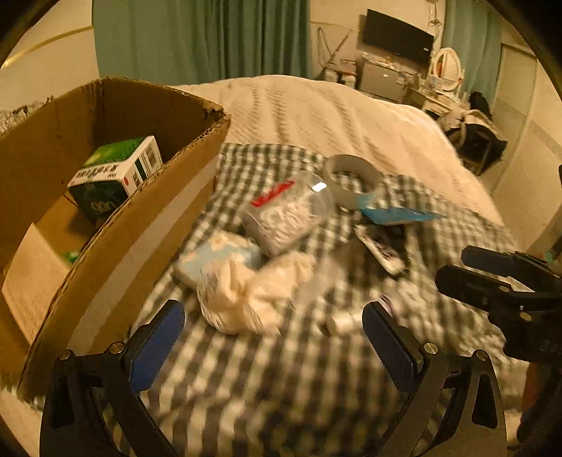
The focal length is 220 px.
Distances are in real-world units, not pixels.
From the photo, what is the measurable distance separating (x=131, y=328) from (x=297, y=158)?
0.977ft

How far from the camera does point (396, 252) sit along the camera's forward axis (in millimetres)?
221

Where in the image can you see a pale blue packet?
(225, 255)

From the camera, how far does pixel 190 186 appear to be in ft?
0.557

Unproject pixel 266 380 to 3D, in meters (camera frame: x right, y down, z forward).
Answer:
(-0.005, 0.103, 0.135)

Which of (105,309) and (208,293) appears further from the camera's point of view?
(208,293)

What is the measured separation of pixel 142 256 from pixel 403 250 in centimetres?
26.6

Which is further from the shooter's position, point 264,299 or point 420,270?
point 420,270

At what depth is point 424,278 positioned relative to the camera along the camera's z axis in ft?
0.689

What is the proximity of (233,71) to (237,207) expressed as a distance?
7.705 ft

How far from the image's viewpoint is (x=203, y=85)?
523mm

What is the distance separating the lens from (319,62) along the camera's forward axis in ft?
5.048

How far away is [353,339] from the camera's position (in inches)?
6.30

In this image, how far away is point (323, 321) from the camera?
0.177m

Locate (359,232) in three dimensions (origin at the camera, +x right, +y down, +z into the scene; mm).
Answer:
(90, -8, 214)

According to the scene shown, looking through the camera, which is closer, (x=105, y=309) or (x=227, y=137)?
(x=105, y=309)

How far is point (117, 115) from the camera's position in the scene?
0.197 meters

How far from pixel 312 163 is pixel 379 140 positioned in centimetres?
17.1
